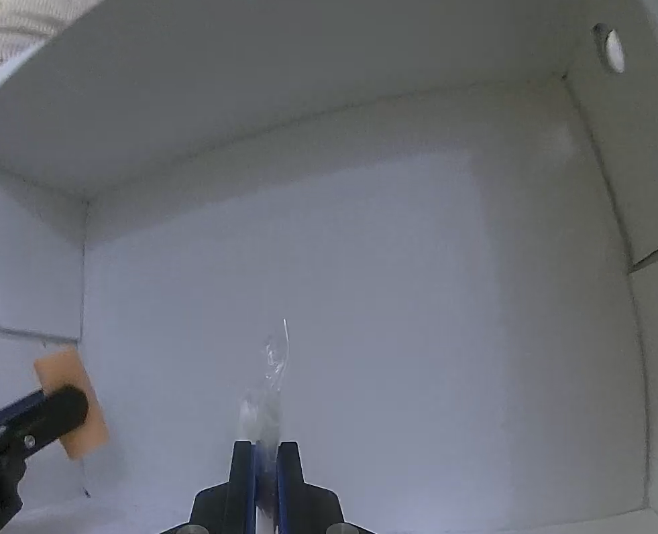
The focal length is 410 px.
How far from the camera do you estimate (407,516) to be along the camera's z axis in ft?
0.498

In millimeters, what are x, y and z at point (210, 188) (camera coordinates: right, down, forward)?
(-67, -47, 232)

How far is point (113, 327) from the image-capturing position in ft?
0.763

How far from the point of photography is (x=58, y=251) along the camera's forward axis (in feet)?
0.779

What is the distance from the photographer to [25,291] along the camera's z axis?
204 millimetres

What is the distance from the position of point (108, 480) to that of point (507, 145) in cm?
29.3

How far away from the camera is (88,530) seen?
0.158 meters

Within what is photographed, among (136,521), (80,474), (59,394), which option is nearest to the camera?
(59,394)

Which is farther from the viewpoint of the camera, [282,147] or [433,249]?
[282,147]

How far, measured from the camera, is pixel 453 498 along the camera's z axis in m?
0.150

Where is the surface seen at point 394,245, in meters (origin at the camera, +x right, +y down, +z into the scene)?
(0.030, -0.010, 0.189)

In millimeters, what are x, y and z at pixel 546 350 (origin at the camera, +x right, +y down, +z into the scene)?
(94, 31, 157)

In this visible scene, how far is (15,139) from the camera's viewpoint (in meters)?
0.181

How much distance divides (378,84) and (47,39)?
159mm

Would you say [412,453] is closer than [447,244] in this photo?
Yes

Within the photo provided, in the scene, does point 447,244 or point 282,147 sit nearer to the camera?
point 447,244

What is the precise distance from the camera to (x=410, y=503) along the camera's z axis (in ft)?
0.503

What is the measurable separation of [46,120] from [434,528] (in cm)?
28.0

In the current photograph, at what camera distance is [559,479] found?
0.139m

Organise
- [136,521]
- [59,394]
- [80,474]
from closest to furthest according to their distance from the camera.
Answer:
1. [59,394]
2. [136,521]
3. [80,474]

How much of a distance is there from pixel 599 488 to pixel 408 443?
0.094 metres

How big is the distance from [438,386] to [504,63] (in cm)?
16.3

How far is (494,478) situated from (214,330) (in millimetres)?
154
